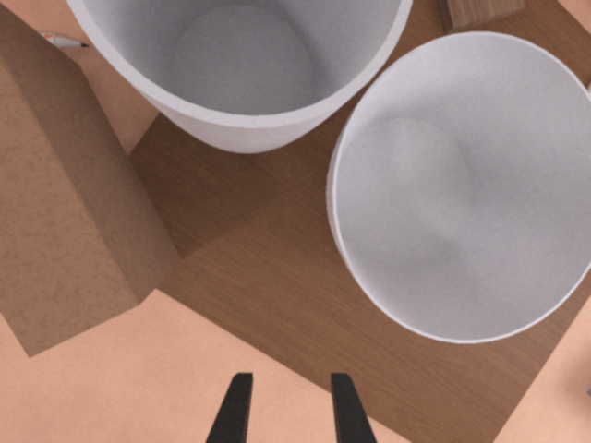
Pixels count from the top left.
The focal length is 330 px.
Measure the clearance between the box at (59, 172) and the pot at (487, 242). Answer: 0.085 m
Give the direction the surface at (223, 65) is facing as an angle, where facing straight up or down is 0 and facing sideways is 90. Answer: 0 degrees
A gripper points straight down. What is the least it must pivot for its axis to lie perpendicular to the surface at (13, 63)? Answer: 90 degrees
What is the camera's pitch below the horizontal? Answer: 80 degrees
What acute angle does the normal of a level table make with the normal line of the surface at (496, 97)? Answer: 76 degrees
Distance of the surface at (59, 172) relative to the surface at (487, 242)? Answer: 0.239 m
